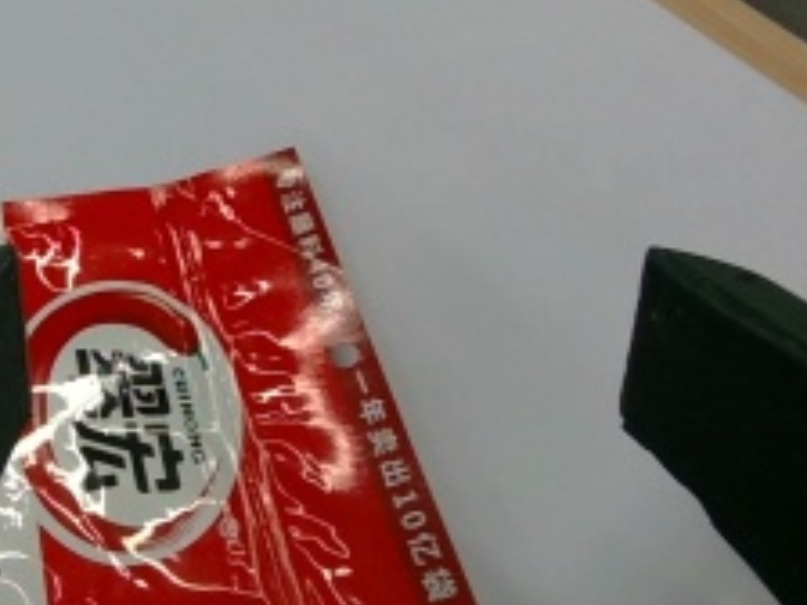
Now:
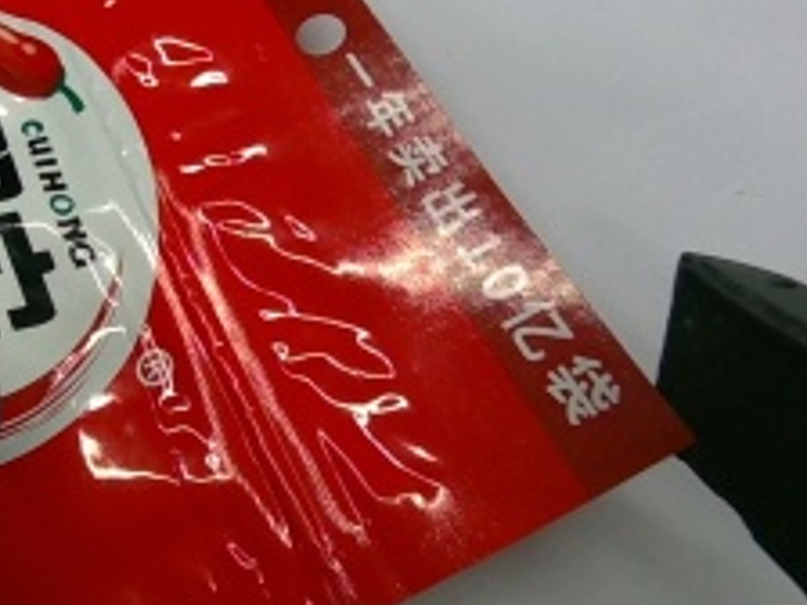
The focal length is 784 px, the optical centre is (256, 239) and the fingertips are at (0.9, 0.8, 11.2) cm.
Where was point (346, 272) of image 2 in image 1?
[334, 495]
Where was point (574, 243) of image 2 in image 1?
[451, 512]
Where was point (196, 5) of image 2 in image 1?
[279, 317]
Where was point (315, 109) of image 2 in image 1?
[333, 398]
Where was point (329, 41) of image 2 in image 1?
[348, 360]
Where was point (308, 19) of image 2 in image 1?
[339, 345]
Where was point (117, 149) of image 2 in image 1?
[224, 397]
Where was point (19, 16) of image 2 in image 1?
[178, 300]
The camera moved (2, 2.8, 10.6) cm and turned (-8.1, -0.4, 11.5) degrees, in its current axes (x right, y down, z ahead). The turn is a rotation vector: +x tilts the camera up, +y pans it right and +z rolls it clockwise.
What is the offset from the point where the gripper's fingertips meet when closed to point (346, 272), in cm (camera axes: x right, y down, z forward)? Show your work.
Match in image 1: (334, 495)
Lens distortion: small
With the camera's turn undone = (334, 495) rotated by (8.1, 0.4, -11.5) degrees = (374, 358)
Disparity in y = 358 − 272 = 86 px
Pixels from centre = 358 − 239 = 119 px
Depth = (focal length × move down − pixels from centre × move ahead) ÷ disparity = (784 × 2.8 − 119 × 10.6) ÷ 86 = (2195.2 − 1261.4) ÷ 86 = 933.8 ÷ 86 = 10.9 cm
Right of the camera = (x − centre x) × depth ÷ focal length = (346 − 256) × 10.9 ÷ 784 = 1.3 cm
Down from the camera = (y − centre y) × depth ÷ focal length = (272 − 239) × 10.9 ÷ 784 = 0.5 cm
Offset = (right, down, depth) − fingertips = (1.3, 0.5, 10.9) − (0.9, 0.8, 11.2) = (0.4, -0.3, -0.3) cm
Between the fingers? yes
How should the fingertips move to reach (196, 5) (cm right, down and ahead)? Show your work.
Match in image 1: (279, 317)
Lens distortion: small
With the camera's turn undone = (279, 317) rotated by (8.1, 0.4, -11.5) degrees = (288, 200)
Disparity in y = 200 − 5 = 195 px
Pixels from centre = 200 − 239 = -39 px
Depth = (focal length × move down − pixels from centre × move ahead) ÷ disparity = (784 × 2.8 − (-39) × 10.6) ÷ 195 = (2195.2 − (-413.4)) ÷ 195 = 2608.6 ÷ 195 = 13.4 cm
Right of the camera = (x − centre x) × depth ÷ focal length = (196 − 256) × 13.4 ÷ 784 = -1.0 cm
Down from the camera = (y − centre y) × depth ÷ focal length = (5 − 239) × 13.4 ÷ 784 = -4.0 cm
Offset = (right, down, depth) − fingertips = (-1.0, -4.0, 13.4) − (0.9, 0.8, 11.2) = (-1.9, -4.8, 2.2) cm
Between the fingers? no
